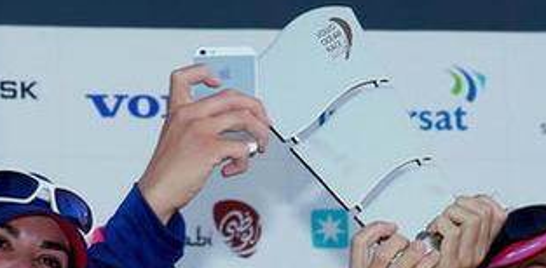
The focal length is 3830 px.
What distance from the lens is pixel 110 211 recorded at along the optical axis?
8.56 m

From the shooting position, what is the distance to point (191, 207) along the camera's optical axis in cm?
866

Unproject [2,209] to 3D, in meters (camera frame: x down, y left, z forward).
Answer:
(0.14, 0.49, 6.98)

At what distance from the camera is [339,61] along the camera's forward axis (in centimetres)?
543

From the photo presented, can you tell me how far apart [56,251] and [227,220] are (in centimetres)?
155

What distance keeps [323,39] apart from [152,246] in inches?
21.9

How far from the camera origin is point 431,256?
5.38 metres

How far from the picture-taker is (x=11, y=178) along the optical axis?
7.08 metres

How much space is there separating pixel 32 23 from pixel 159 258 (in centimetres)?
358

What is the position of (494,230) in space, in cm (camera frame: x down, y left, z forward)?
(14, -32, 553)

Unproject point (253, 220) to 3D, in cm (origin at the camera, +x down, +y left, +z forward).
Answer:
(20, 4, 874)

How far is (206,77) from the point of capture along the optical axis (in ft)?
16.8

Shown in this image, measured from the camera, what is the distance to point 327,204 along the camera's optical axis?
8.81 metres

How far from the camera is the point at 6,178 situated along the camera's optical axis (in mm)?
7084

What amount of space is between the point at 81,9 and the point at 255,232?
65 centimetres

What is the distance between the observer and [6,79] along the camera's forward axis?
28.0 ft
